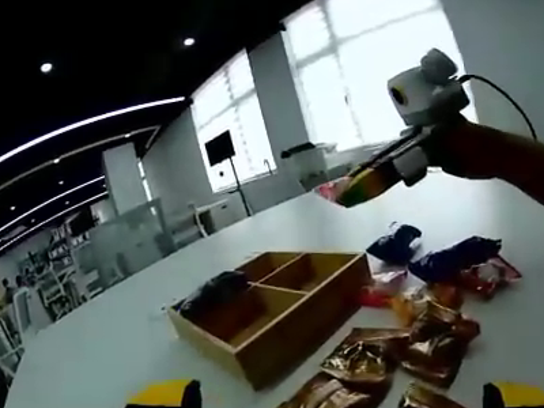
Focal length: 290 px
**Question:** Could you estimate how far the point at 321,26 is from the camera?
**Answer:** 2562 mm

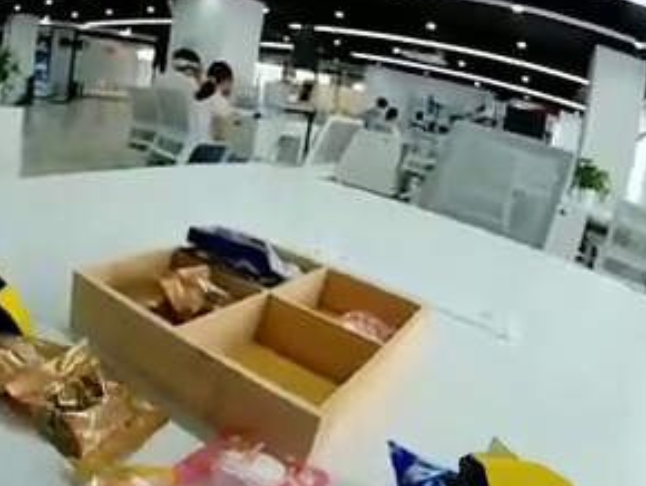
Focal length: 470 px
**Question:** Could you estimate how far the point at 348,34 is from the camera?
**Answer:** 5278 mm

